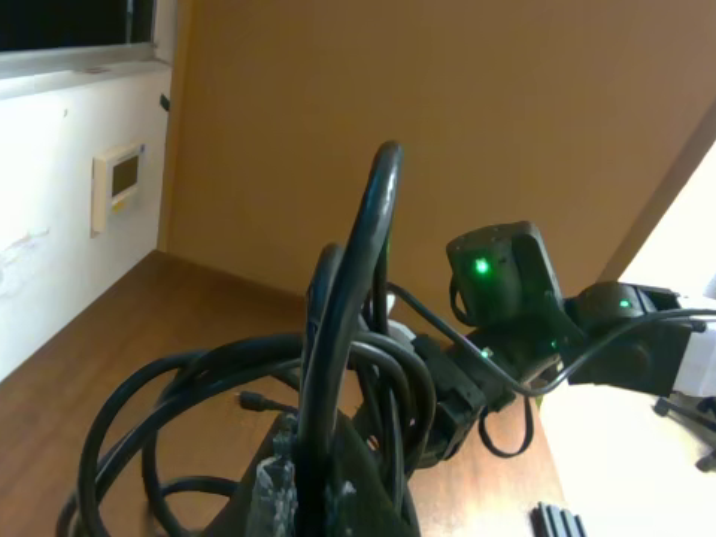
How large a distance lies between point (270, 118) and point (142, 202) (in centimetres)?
28.2

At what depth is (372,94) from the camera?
80.9 centimetres

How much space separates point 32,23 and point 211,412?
21.29 inches

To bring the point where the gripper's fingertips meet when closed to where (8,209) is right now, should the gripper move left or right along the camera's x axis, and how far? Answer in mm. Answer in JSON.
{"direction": "left", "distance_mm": 395}

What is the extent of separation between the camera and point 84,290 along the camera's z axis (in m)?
0.75

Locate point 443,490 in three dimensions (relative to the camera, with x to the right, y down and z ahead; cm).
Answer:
(11.7, 30.6, 67.5)

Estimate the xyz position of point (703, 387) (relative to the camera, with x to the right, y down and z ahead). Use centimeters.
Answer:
(23.4, 8.1, 34.4)

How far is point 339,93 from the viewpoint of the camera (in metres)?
0.81

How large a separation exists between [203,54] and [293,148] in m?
0.22

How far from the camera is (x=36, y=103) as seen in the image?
1.706ft

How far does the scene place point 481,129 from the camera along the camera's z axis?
81.0cm

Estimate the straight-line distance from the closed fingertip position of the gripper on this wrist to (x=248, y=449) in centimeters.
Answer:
59.4

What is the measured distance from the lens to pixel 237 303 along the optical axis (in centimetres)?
91.1

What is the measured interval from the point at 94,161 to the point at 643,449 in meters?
2.48

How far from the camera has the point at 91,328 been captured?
73.5cm

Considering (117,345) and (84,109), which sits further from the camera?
(117,345)

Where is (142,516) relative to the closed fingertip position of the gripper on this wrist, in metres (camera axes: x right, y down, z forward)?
(-0.230, 0.240, 0.419)

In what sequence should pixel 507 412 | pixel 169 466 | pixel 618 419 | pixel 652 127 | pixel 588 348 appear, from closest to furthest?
pixel 588 348 < pixel 169 466 < pixel 652 127 < pixel 507 412 < pixel 618 419

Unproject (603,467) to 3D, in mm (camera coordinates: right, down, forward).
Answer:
(1009, 823, 2064)

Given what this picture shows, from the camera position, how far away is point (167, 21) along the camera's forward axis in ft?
2.64

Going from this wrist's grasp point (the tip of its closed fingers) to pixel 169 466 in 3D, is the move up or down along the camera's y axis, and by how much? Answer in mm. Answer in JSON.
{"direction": "down", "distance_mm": 209}

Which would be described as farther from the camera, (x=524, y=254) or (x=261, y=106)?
(x=261, y=106)

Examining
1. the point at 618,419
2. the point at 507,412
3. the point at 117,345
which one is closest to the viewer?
the point at 117,345

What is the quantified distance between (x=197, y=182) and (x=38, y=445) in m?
0.54

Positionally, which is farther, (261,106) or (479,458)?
(261,106)

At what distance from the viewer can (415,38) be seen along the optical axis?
2.507ft

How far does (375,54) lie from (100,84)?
41.7 centimetres
